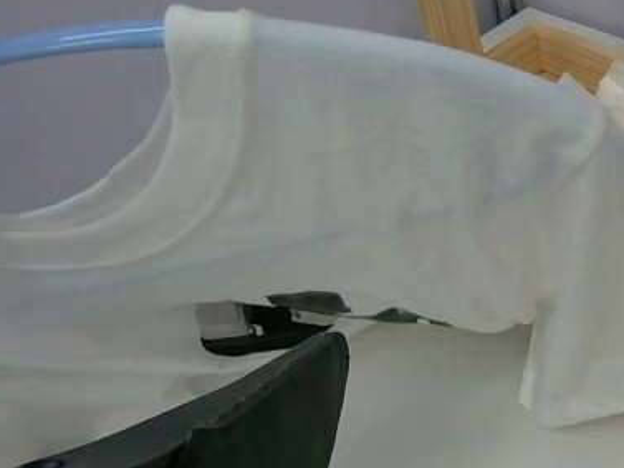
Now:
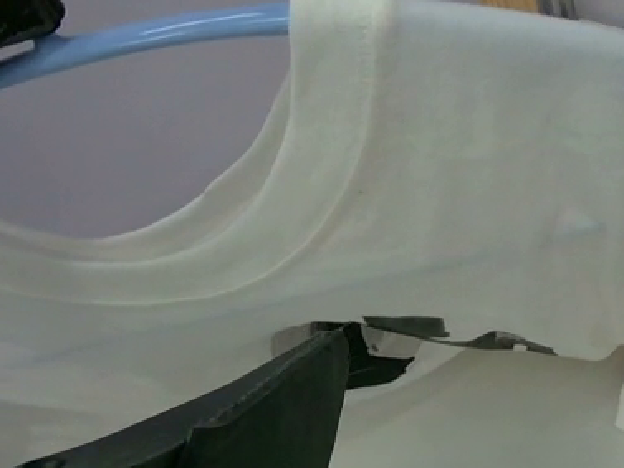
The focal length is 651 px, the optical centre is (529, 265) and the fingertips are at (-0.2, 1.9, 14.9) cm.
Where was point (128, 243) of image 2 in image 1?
[46, 217]
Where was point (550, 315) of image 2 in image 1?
[427, 284]
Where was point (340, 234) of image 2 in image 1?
[229, 209]
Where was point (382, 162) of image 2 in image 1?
[260, 157]
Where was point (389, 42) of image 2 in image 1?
[251, 56]
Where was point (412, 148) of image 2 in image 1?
[282, 140]
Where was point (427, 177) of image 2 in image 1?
[298, 164]
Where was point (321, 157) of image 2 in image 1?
[205, 149]
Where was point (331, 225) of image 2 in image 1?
[221, 202]
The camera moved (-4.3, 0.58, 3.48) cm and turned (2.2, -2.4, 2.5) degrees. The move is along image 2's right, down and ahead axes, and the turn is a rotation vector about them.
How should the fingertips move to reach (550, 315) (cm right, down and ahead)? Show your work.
Match in image 1: (427, 284)
Lens distortion: small
Corrected for the turn = (427, 284) rotated by (-2.2, 2.4, -2.5) degrees = (456, 313)
Disparity in x = 456 − 550 = -94 px
Pixels from centre = 456 − 529 = -73 px
Depth = (focal length × move right − pixels from centre × move ahead) / disparity = (651 × (-4.3) − (-73) × 3.48) / (-94) = (-2799.3 − (-254.04)) / (-94) = -2545.26 / (-94) = 27.1 cm
Right of the camera = (x − centre x) × depth / focal length = (550 − 529) × 27.1 / 651 = 0.9 cm
Down from the camera = (y − centre y) × depth / focal length = (315 − 265) × 27.1 / 651 = 2.1 cm
From the fingertips = (right, down, depth) − fingertips = (0.9, 2.1, 27.1) − (-0.2, 1.9, 14.9) = (1.1, 0.2, 12.2) cm
If I closed now, would that point be between the fingertips? no
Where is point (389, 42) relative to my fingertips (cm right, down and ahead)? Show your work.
Match in image 1: (251, 56)
Lens distortion: small
Corrected for the turn = (251, 56) rotated by (-2.2, 2.4, -2.5) degrees = (278, 98)
Disparity in x = 278 − 389 = -111 px
Pixels from centre = 278 − 529 = -251 px
Depth = (focal length × move right − pixels from centre × move ahead) / disparity = (651 × (-4.3) − (-251) × 3.48) / (-111) = (-2799.3 − (-873.48)) / (-111) = -1925.82 / (-111) = 17.3 cm
Right of the camera = (x − centre x) × depth / focal length = (389 − 529) × 17.3 / 651 = -3.7 cm
Down from the camera = (y − centre y) × depth / focal length = (42 − 265) × 17.3 / 651 = -5.9 cm
From the fingertips = (right, down, depth) − fingertips = (-3.7, -5.9, 17.3) − (-0.2, 1.9, 14.9) = (-3.5, -7.8, 2.4) cm
If I closed now, would that point be between the fingertips? no
